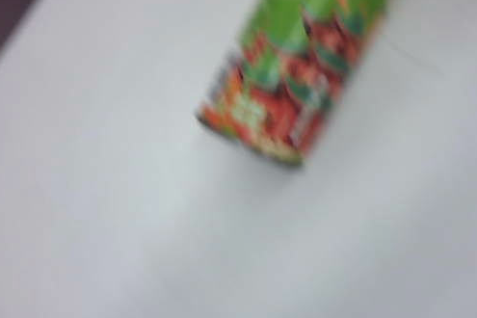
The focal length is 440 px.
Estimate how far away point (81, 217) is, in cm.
29.7
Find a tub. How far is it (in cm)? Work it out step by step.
Position in the image: (301, 57)
Edges: (256, 7), (357, 63)
Size in the image = √((357 − 256)² + (63 − 7)²) = 115 px
Real size ≈ 5.7 cm
Depth = focal length × real size ÷ size in the image = 440 × 5.7 ÷ 115 = 21.8 cm
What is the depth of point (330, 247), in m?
0.277
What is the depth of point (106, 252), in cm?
29.7
